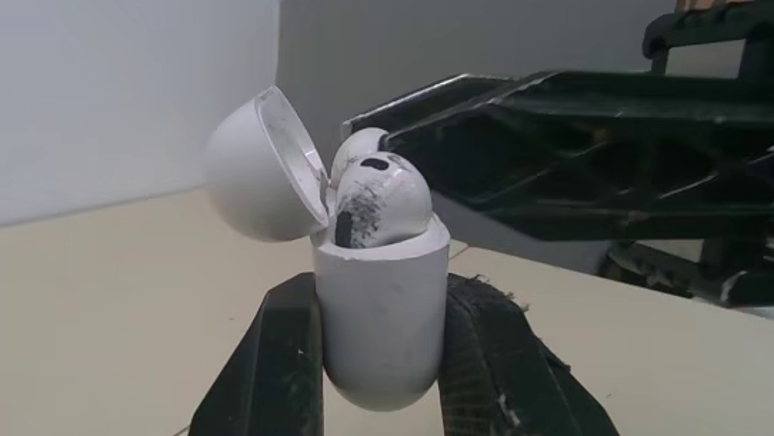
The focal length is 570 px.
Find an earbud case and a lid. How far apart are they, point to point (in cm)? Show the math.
Earbud case: pixel (373, 330), depth ≈ 7.7 cm
Lid: pixel (250, 166), depth ≈ 7.7 cm
Difference in the image plane ≈ 2.8 cm
Depth difference = 7.7 − 7.7 = 0.0 cm
Distance = √(difference in the image plane² + depth difference²) = √(2.8² + 0.0²) = 2.8 cm
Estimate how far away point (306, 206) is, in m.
0.077
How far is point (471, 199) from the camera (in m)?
0.092
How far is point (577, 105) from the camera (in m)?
0.085
